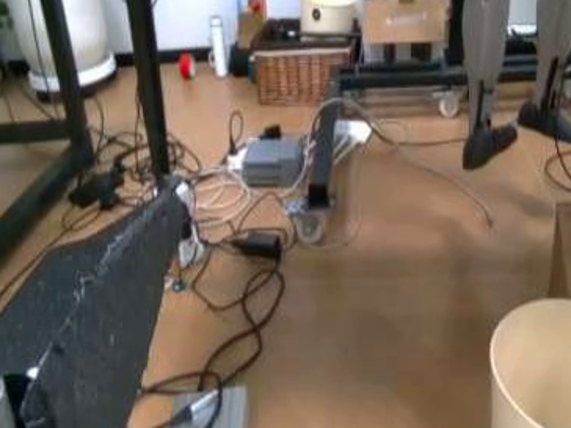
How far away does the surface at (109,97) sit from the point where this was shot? Estimated at 251.0cm.
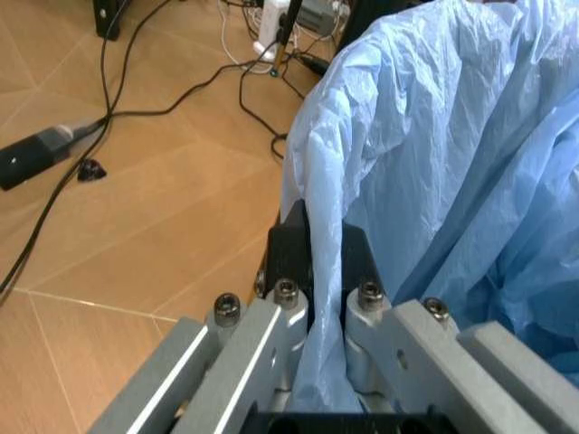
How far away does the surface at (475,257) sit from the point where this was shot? Estimated at 15.6cm.
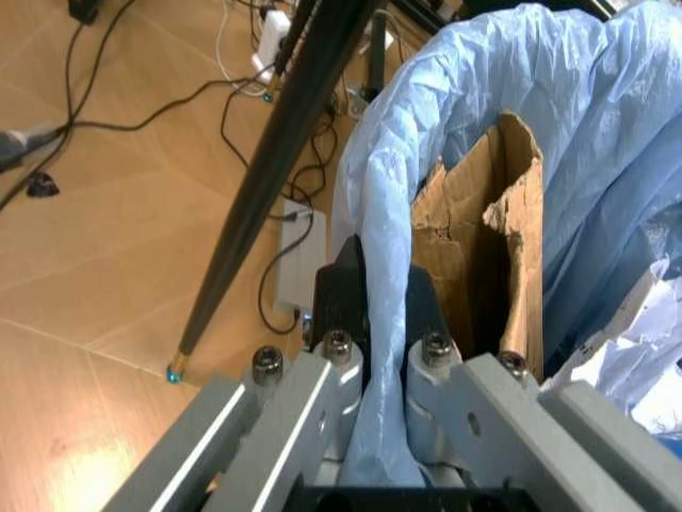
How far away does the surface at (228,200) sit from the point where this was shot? Estimated at 95.4cm.
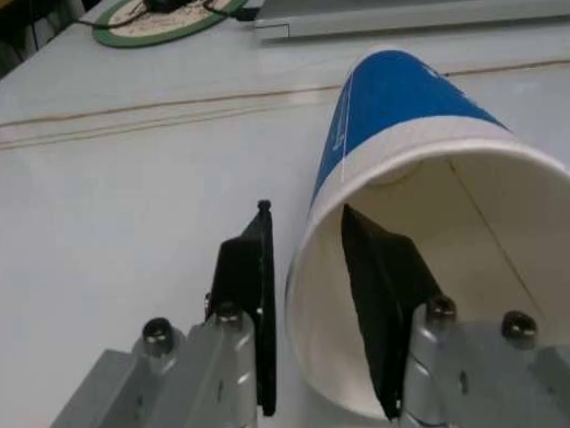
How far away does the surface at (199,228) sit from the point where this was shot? Estimated at 19.5cm.
